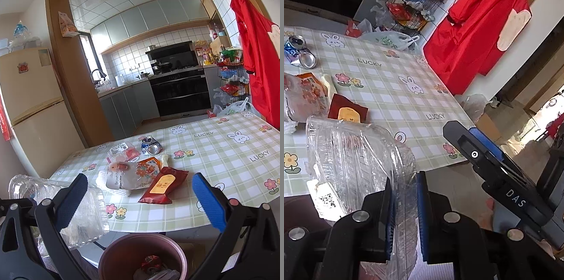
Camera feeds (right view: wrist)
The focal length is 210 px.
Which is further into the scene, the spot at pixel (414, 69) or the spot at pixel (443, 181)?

the spot at pixel (443, 181)

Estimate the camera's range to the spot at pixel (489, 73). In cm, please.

~124 cm

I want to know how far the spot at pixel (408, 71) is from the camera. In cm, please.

~79 cm

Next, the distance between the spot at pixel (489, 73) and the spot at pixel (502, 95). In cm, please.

~265 cm

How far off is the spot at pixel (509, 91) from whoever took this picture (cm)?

~391 cm

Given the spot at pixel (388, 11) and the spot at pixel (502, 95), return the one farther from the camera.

the spot at pixel (502, 95)

